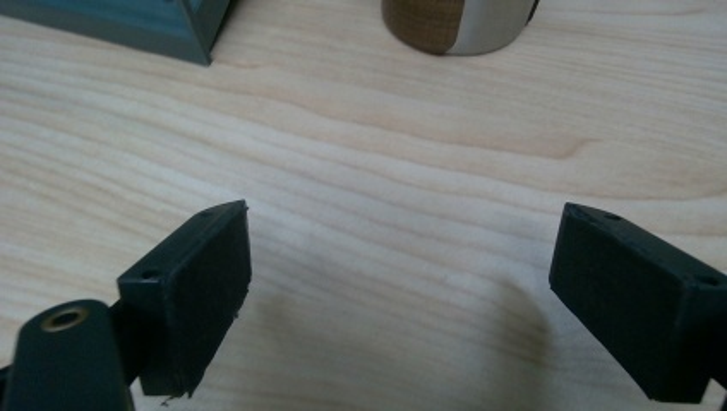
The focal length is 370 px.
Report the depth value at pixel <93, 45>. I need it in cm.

16.6 centimeters

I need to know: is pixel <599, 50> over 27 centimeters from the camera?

No

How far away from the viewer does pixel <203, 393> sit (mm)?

95 millimeters

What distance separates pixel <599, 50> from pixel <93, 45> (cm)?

22.3 centimeters

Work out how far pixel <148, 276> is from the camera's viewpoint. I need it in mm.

61 millimeters

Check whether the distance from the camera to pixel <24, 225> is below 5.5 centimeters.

No

